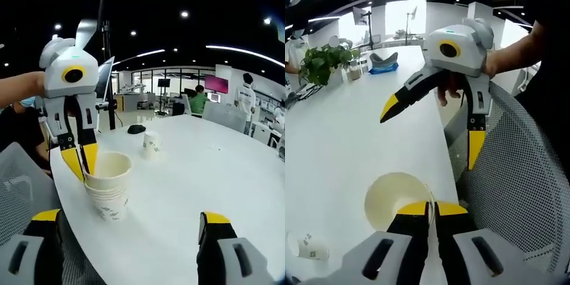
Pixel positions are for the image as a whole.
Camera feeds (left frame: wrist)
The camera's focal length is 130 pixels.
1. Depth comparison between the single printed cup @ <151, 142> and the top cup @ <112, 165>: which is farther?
single printed cup
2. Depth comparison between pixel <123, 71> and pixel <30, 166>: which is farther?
pixel <123, 71>
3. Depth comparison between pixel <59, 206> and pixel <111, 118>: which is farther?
pixel <111, 118>
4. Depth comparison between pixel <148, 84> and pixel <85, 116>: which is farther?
pixel <148, 84>
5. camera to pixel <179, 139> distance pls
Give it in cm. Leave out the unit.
57.6
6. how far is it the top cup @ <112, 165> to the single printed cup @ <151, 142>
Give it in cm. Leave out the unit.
20.1
